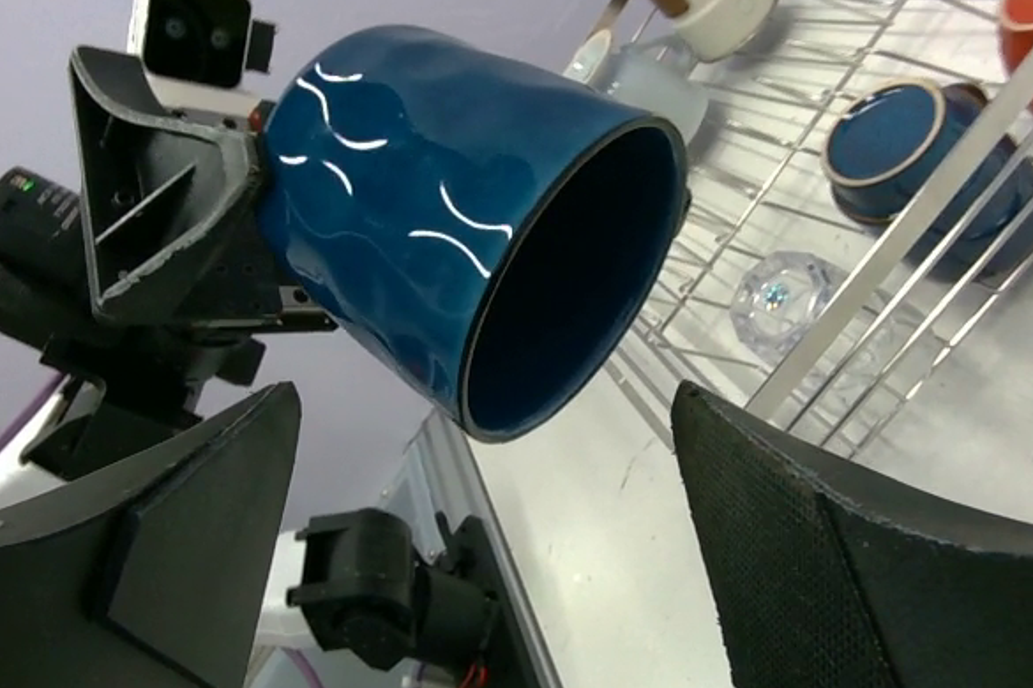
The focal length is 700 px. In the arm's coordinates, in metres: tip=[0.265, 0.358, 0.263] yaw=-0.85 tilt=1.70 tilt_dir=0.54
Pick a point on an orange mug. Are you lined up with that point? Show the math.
Orange mug: pixel (1012, 30)
Spot straight below the gripper: (480, 388)
Gap right in the image ~ 0.144 m
Gap up in the image ~ 0.176 m
Image right, in the arm's axes = (cos(yaw), sin(yaw)) = (cos(-0.85), sin(-0.85)) = (0.660, -0.751)
Image up, in the arm's axes = (-sin(yaw), cos(yaw)) = (0.751, 0.660)
Move = gap right * image right + gap up * image up = 0.144 * (0.660, -0.751) + 0.176 * (0.751, 0.660) = (0.227, 0.008) m
Goal = tip + move = (0.265, 0.358) + (0.227, 0.008) = (0.492, 0.366) m
Length of the move = sqrt(0.227**2 + 0.008**2) = 0.227 m
Lined up (within 0.02 m)? 0.227 >= 0.02, so no
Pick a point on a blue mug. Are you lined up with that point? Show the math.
Blue mug: pixel (475, 210)
Spot straight below the gripper: (480, 388)
Gap right in the image ~ 0.029 m
Gap up in the image ~ 0.013 m
Image right, in the arm's axes = (cos(yaw), sin(yaw)) = (cos(-0.85), sin(-0.85)) = (0.660, -0.751)
Image up, in the arm's axes = (-sin(yaw), cos(yaw)) = (0.751, 0.660)
Move = gap right * image right + gap up * image up = 0.029 * (0.660, -0.751) + 0.013 * (0.751, 0.660) = (0.029, -0.013) m
Goal = tip + move = (0.265, 0.358) + (0.029, -0.013) = (0.294, 0.345) m
Length of the move = sqrt(0.029**2 + (-0.013)**2) = 0.032 m
Lined up (within 0.02 m)? 0.032 >= 0.02, so no
